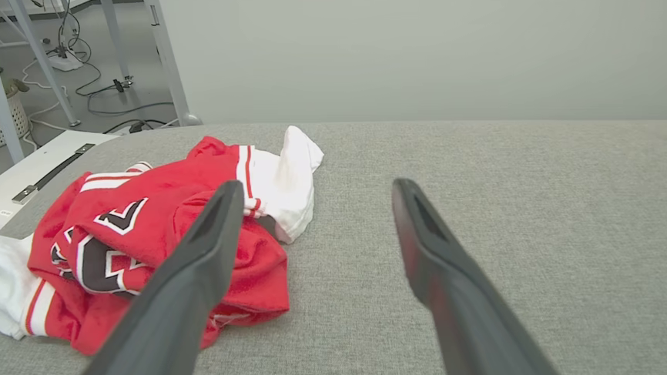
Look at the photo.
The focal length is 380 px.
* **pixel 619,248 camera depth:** 28.8 centimeters.
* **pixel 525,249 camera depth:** 28.8 centimeters.
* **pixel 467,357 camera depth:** 6.5 centimeters.
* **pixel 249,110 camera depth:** 71.9 centimeters.
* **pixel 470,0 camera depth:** 56.2 centimeters.
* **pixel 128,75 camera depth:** 145.5 centimeters.
